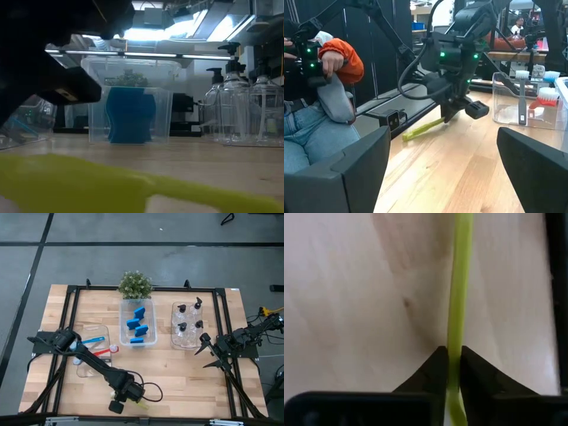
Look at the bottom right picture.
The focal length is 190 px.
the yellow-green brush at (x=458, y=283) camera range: 9.8 cm
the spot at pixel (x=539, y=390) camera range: 14.5 cm
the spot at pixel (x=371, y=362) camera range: 10.6 cm
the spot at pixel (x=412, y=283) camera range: 9.9 cm
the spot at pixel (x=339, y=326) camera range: 9.7 cm
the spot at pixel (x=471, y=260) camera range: 10.4 cm
